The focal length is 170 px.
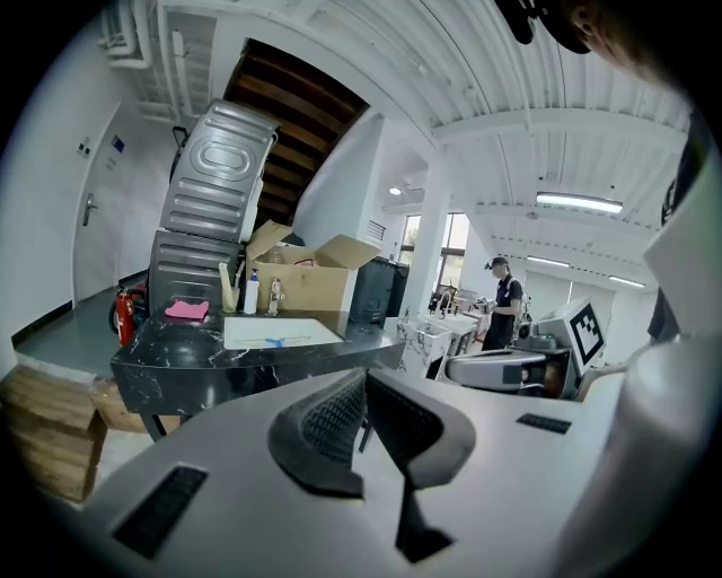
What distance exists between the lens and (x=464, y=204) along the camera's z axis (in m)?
2.518

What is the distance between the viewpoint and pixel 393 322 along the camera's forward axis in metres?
1.358

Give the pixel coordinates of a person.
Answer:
[503, 299]

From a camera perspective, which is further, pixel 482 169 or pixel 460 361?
pixel 482 169

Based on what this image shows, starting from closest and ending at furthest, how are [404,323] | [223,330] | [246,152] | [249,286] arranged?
[223,330], [249,286], [246,152], [404,323]

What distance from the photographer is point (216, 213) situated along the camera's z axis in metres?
0.721

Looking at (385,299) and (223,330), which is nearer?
(223,330)

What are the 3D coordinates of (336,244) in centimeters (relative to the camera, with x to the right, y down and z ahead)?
(-18.9, -34.0, 134.1)

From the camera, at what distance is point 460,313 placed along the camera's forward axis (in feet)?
10.382

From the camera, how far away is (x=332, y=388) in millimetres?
76

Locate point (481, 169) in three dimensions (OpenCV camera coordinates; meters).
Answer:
(1.664, -1.609, 1.775)

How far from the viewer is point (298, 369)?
43.4 centimetres

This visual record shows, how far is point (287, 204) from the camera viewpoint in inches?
89.95

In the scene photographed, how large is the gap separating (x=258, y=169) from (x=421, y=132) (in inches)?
60.50

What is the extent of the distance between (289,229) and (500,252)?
248.40 inches

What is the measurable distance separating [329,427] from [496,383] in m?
0.155

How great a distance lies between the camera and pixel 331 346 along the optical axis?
1.914 feet

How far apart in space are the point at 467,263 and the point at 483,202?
11.064 feet
